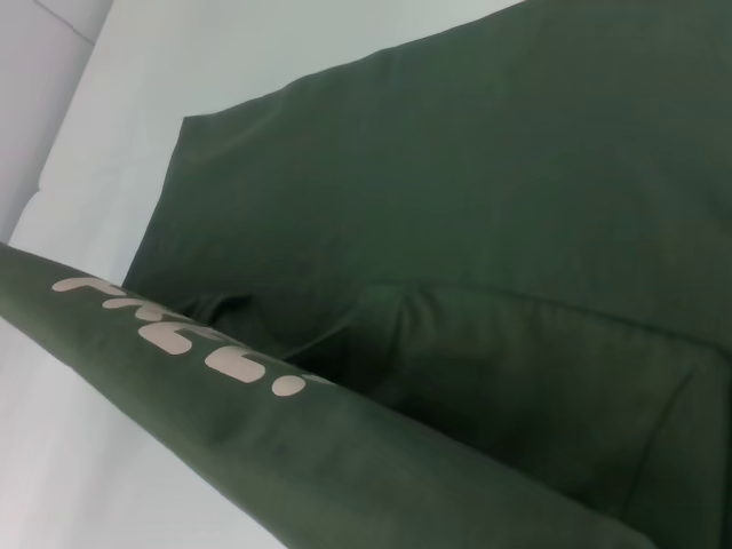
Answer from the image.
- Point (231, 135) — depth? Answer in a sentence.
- The depth is 23.4 inches.
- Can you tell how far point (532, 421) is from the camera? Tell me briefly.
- Approximately 12.0 inches.
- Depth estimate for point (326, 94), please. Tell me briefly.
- About 20.7 inches.
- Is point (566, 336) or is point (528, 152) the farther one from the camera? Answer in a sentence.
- Point (528, 152) is more distant.
